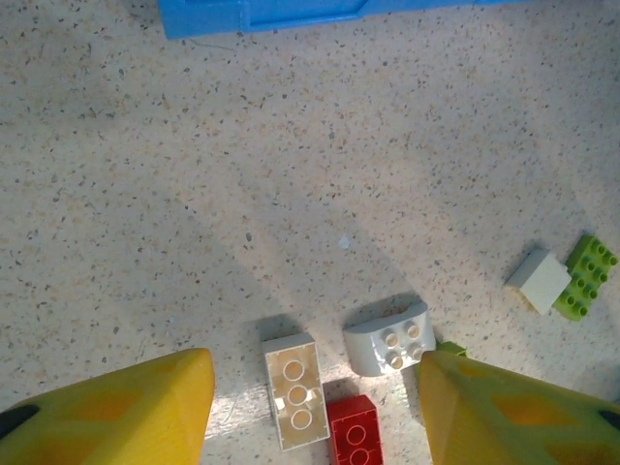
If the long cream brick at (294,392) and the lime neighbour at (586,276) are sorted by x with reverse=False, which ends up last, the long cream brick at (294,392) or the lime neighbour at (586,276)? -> the lime neighbour
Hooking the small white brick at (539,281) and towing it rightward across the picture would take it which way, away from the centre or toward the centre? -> away from the centre
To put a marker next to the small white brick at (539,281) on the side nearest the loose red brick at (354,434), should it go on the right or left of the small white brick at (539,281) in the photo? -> left
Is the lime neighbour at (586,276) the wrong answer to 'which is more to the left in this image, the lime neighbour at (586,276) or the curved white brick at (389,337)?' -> yes
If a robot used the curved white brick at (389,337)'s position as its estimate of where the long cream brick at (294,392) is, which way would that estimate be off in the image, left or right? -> right
